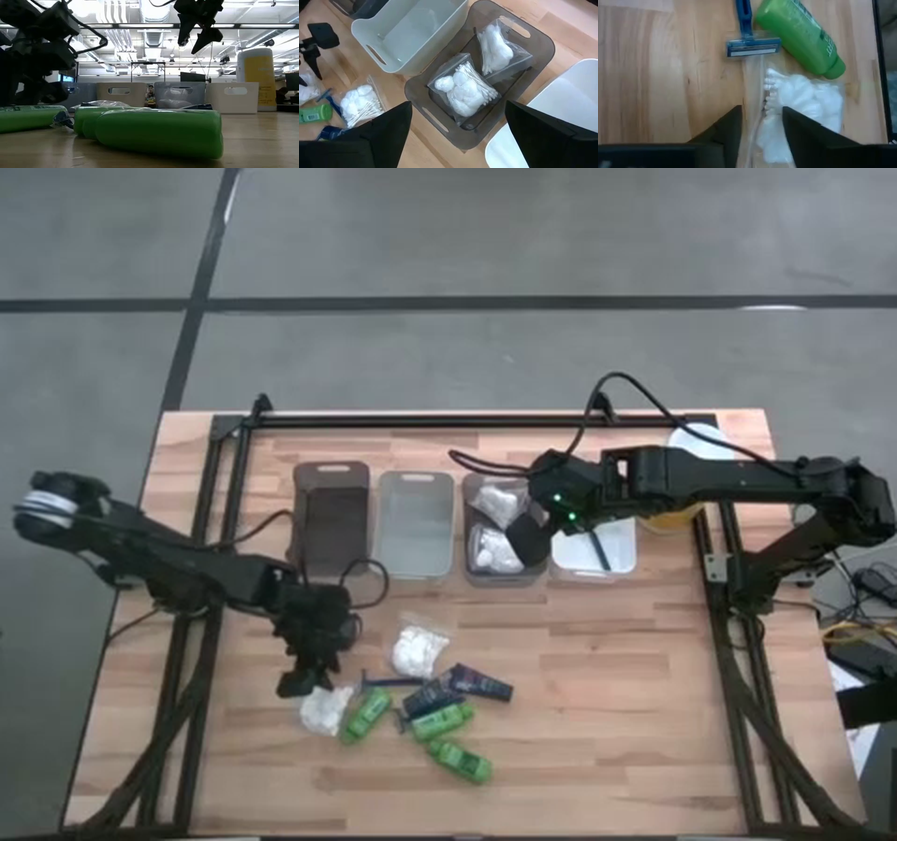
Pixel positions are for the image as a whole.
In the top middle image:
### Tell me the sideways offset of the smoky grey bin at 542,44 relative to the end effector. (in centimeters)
right 12.0 cm

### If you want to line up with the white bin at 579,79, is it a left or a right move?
right

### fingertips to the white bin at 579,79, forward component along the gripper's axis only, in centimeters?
12.2 cm

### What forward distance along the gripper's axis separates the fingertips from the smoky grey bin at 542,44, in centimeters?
11.9 cm

